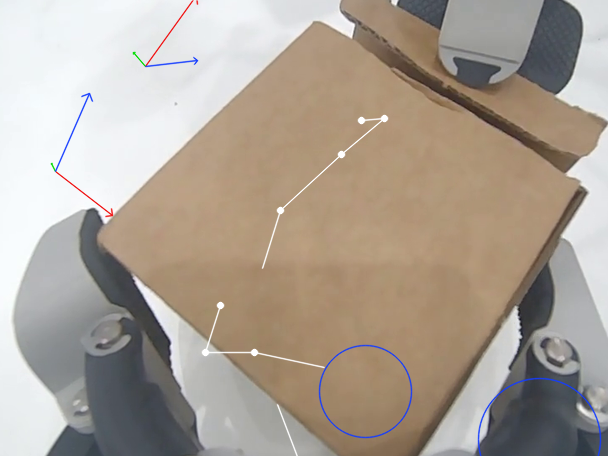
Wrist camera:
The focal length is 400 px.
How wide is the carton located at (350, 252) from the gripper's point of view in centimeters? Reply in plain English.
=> The estimated width of the carton located at (350, 252) is 8.5 cm.
